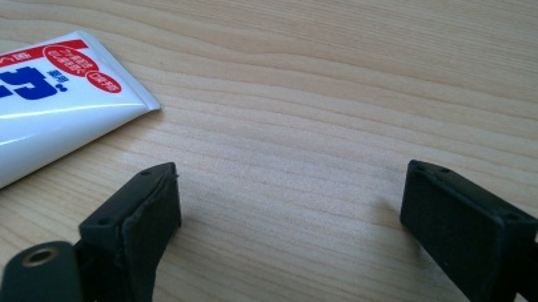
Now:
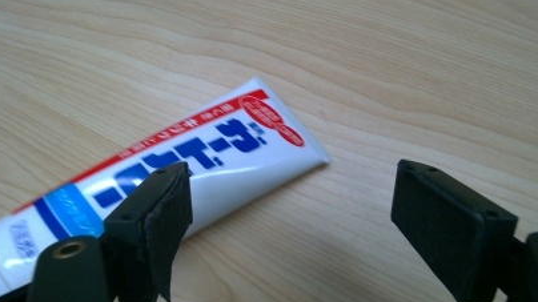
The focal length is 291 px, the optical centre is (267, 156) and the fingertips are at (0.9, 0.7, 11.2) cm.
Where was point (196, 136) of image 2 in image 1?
out of view
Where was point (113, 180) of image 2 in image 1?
out of view
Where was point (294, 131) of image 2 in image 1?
[111, 77]
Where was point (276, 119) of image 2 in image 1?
[89, 66]
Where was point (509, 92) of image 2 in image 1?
[367, 28]
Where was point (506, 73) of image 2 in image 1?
[365, 12]
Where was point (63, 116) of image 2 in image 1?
out of view
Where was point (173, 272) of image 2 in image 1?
out of view
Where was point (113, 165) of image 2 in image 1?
out of view
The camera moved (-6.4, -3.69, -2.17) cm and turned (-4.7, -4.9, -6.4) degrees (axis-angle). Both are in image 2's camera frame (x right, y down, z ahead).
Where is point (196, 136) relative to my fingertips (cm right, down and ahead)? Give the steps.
Same point in image 1: out of view, so can't triangulate
Depth by eye ~ 13.2 cm
Right of the camera = (x - centre x) * depth / focal length = (196 - 267) * 13.2 / 291 = -3.2 cm
Down from the camera = (y - centre y) * depth / focal length = (136 - 156) * 13.2 / 291 = -0.9 cm
Offset = (right, down, depth) - fingertips = (-3.2, -0.9, 13.2) - (0.9, 0.7, 11.2) = (-4.1, -1.6, 2.0) cm
Would closing now pinch that exact spot? no
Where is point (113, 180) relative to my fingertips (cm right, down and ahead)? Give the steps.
Same point in image 1: out of view, so can't triangulate
Depth by eye ~ 11.9 cm
Right of the camera = (x - centre x) * depth / focal length = (113 - 267) * 11.9 / 291 = -6.3 cm
Down from the camera = (y - centre y) * depth / focal length = (180 - 156) * 11.9 / 291 = 1.0 cm
Offset = (right, down, depth) - fingertips = (-6.3, 1.0, 11.9) - (0.9, 0.7, 11.2) = (-7.2, 0.3, 0.7) cm
Would closing now pinch that exact spot? no
